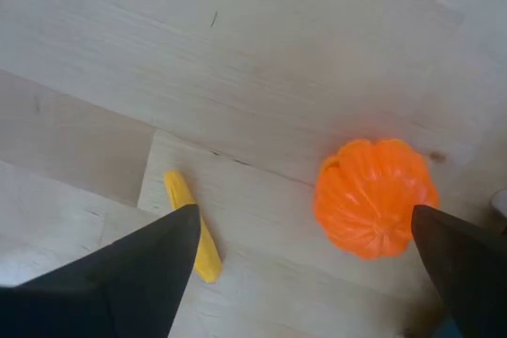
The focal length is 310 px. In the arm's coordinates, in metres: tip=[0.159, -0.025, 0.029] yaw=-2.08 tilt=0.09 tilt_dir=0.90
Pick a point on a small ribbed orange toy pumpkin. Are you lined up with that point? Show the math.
Small ribbed orange toy pumpkin: at (375, 197)
Where the gripper would land: (315, 200)
Error right in the picture: about 0.023 m
Error up in the picture: about 0.005 m
Picture right, in the arm's axes = (cos(yaw), sin(yaw)) = (cos(-2.08), sin(-2.08)) = (-0.487, -0.873)
Picture up, in the arm's axes = (-sin(yaw), cos(yaw)) = (0.873, -0.487)
Move = error right * picture right + error up * picture up = 0.023 * (-0.487, -0.873) + 0.005 * (0.873, -0.487) = (-0.007, -0.023) m
New position = tip + move = (0.159, -0.025) + (-0.007, -0.023) = (0.152, -0.048) m
Distance to move = sqrt((-0.007)^2 + (-0.023)^2) = 0.024 m
Lined up (within 0.02 m)? 0.024 >= 0.02, so no
